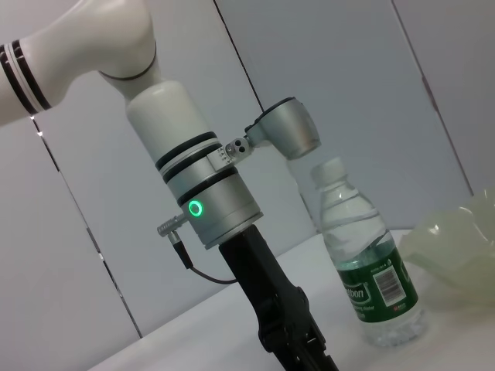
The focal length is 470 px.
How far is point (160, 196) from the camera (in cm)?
85.9
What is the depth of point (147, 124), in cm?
37.0
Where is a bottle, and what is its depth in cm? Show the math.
Position in the image: (360, 243)
Edges: (325, 163), (403, 342)
Span in the image = sqrt((403 - 325)**2 + (342 - 163)**2) = 195 px
True span ~ 17.4 cm
Depth = focal length * true span / span in the image = 470 * 17.4 / 195 = 41.9 cm
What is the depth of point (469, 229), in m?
0.537
